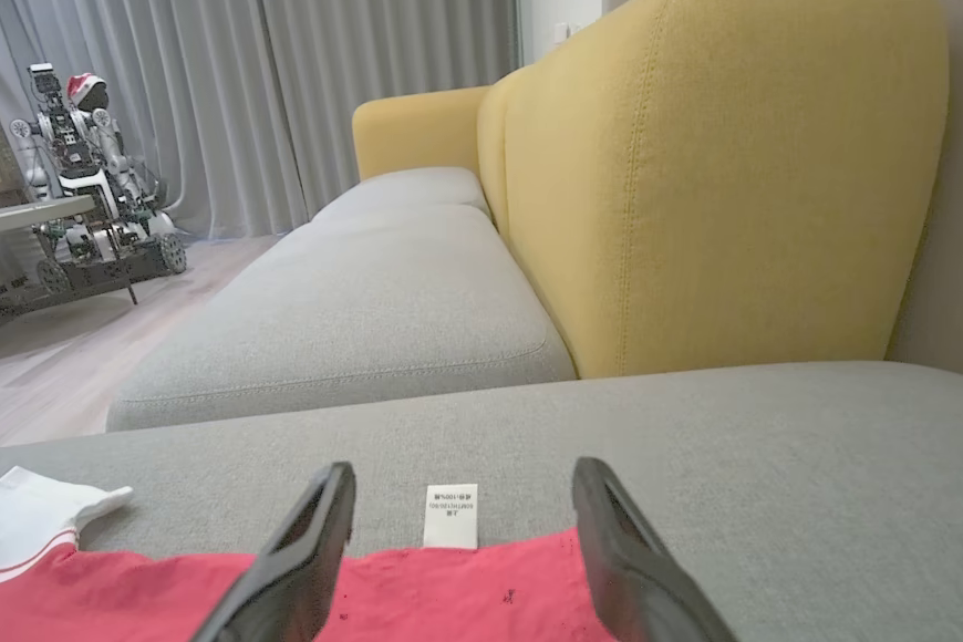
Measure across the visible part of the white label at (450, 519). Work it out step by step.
Physical size ≈ 3.3 cm
Endpoints: (450, 485), (450, 548)
Apparent size = 548 - 485 = 63 px
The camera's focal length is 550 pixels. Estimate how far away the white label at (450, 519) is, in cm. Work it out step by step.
Depth = focal length * physical size / apparent size = 550 * 3.3 / 63 = 28.8 cm
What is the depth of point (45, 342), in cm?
199.6
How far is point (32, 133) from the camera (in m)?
2.352
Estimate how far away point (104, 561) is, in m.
0.270
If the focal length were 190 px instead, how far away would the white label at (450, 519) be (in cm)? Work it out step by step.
Depth = focal length * physical size / apparent size = 190 * 3.3 / 63 = 10.0 cm
